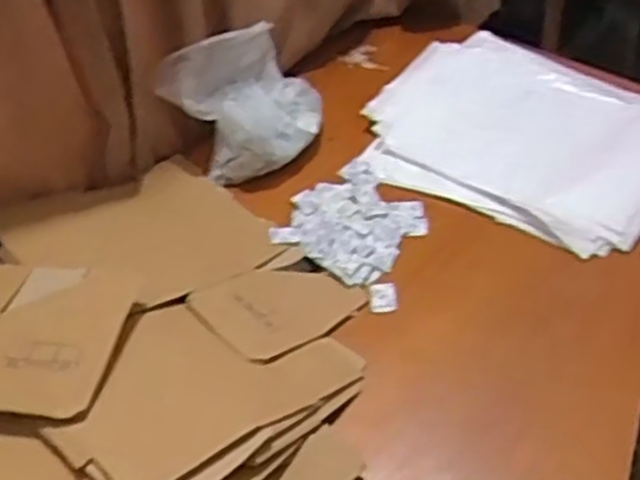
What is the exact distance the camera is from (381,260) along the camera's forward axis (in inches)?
41.47

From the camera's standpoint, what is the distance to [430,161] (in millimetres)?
1146

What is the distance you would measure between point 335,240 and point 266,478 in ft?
1.138

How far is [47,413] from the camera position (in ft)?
2.624

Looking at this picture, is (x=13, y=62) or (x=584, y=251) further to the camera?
(x=584, y=251)

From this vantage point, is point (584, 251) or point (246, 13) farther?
point (246, 13)

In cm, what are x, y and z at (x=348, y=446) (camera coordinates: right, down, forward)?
(3.0, 21.6, 87.7)

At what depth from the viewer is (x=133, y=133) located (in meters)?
1.118

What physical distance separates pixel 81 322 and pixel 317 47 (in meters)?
0.678

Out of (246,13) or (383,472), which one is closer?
(383,472)

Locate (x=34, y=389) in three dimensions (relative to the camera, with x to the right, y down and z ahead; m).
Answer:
(-0.281, 0.147, 0.819)

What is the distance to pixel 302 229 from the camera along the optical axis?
43.45 inches

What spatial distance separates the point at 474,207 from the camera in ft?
3.627

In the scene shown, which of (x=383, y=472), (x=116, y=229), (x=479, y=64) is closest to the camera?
(x=383, y=472)

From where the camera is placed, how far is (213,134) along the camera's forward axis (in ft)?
3.792

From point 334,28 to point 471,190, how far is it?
418 mm

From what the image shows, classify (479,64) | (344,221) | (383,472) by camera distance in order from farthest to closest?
(479,64) → (344,221) → (383,472)

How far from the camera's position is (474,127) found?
3.885 ft

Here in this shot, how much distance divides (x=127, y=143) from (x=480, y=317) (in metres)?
0.524

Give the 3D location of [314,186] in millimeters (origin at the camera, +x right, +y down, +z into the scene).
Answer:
(-8, -77, 1165)

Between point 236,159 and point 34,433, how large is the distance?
483mm

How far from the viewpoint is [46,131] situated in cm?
102.8

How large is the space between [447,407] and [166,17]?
61.1cm
